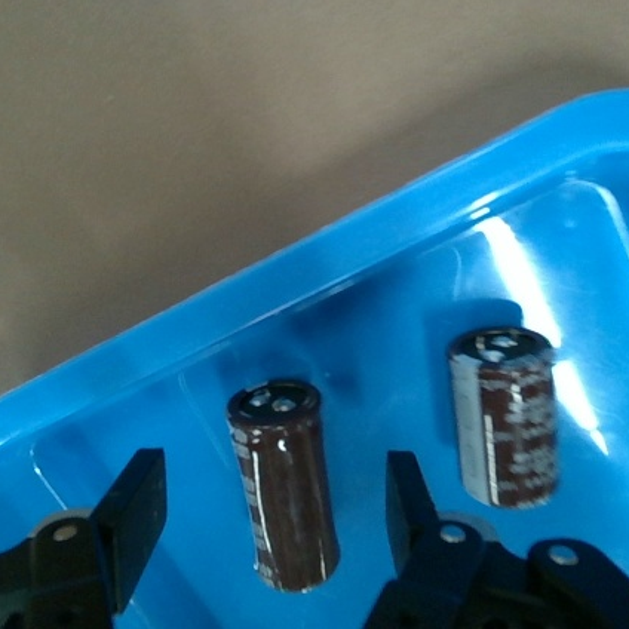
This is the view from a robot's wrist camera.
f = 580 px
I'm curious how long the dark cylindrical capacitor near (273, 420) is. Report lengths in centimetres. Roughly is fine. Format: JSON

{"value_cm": 6}

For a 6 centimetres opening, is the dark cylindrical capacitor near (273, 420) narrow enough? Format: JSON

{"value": true}

